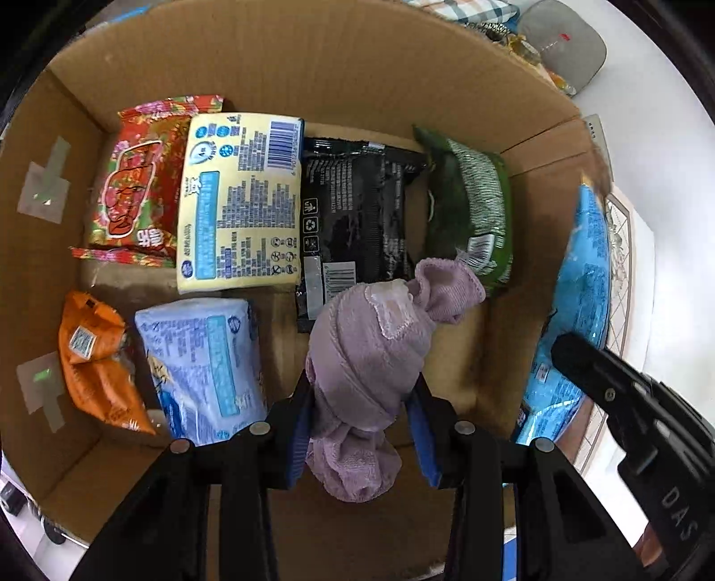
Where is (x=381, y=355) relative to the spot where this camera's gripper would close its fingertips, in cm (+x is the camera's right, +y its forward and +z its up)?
(0.7, -4.6, 1.9)

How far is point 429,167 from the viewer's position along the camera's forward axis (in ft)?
0.530

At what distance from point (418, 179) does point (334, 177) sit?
2.50 inches

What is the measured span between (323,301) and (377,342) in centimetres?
7.9

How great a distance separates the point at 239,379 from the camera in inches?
4.70

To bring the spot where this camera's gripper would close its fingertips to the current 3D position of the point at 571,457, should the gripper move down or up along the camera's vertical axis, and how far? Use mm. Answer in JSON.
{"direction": "down", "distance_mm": 59}

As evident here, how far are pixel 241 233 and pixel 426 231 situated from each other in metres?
0.120

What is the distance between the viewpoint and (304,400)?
0.305ft

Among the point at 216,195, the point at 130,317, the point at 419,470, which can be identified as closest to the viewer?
the point at 216,195

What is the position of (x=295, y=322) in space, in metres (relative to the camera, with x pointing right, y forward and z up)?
(-0.039, 0.163, -0.011)

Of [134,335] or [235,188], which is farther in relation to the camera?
[134,335]

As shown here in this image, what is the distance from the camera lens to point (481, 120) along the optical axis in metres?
0.134

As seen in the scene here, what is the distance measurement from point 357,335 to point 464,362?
0.474 ft

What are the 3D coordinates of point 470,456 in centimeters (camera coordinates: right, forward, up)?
(3.0, 6.2, -4.1)

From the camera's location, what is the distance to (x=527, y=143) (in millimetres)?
144

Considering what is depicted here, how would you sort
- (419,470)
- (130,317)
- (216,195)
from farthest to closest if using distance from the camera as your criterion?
(419,470), (130,317), (216,195)

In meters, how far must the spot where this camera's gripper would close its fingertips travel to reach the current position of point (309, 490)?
0.081

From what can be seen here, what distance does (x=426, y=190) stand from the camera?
0.575ft

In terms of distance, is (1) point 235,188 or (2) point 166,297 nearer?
(1) point 235,188

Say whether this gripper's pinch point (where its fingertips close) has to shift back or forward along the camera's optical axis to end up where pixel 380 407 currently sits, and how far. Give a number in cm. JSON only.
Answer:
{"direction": "back", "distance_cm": 3.9}

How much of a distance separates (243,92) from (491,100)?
144 millimetres

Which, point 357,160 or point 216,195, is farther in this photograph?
point 357,160

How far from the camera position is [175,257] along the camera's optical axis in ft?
0.378

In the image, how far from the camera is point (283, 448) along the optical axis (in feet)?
0.229

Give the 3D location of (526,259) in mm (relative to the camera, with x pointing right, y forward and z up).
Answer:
(115, 162, 31)

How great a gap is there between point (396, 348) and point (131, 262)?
13.6 centimetres

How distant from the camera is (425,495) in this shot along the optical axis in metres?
0.132
